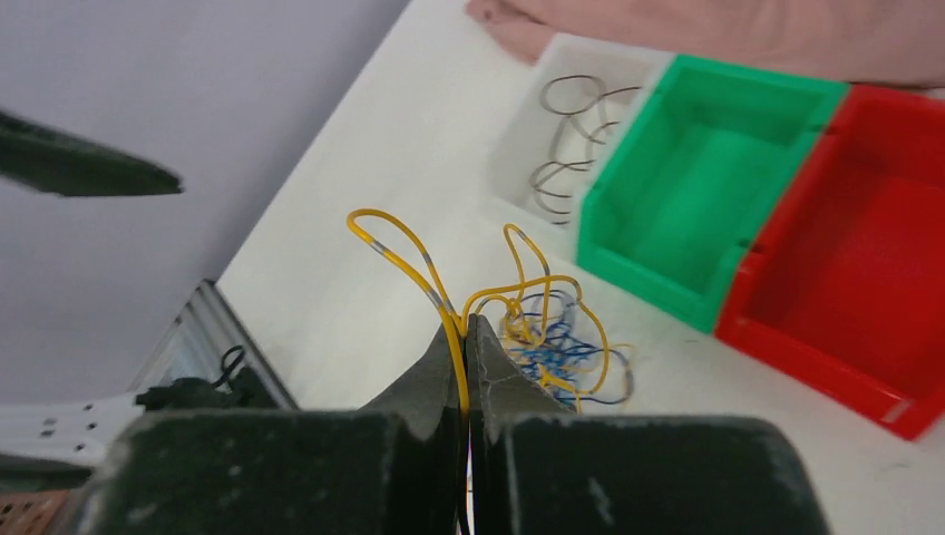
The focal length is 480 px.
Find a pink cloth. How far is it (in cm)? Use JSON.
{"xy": [841, 39], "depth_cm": 37.8}
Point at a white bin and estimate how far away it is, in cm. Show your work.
Location: (612, 67)
Opposite edges: (521, 227), (613, 43)
Size in pixels = sqrt((613 - 521)^2 + (227 - 43)^2) = 206 px
Actual size ≈ 17.5 cm
Distance from the camera = focal length * actual size / size in pixels = 480 * 17.5 / 206 = 40.8 cm
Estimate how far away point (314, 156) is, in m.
0.72
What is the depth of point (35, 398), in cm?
68.7
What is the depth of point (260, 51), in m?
0.66
